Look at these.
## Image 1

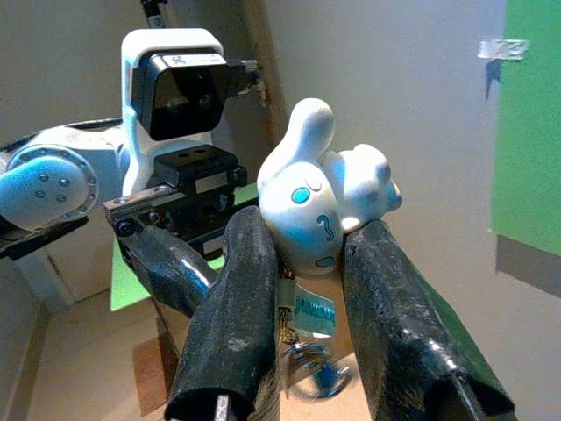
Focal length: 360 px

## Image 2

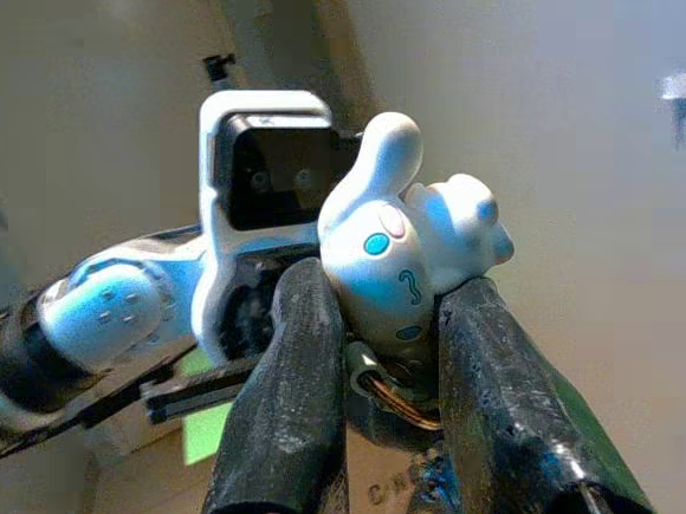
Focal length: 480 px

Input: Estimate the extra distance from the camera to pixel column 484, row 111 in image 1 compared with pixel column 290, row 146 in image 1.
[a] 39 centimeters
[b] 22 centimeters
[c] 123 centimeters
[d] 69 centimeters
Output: [a]
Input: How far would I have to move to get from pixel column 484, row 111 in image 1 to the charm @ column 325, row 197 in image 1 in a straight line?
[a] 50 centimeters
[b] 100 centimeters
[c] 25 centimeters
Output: [a]
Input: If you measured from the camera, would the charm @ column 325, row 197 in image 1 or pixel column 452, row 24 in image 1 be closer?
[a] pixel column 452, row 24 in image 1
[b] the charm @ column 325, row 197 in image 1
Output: [b]
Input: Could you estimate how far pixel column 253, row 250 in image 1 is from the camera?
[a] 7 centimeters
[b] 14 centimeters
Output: [a]
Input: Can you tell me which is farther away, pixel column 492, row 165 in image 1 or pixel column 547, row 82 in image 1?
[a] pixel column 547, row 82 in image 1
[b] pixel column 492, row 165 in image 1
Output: [b]
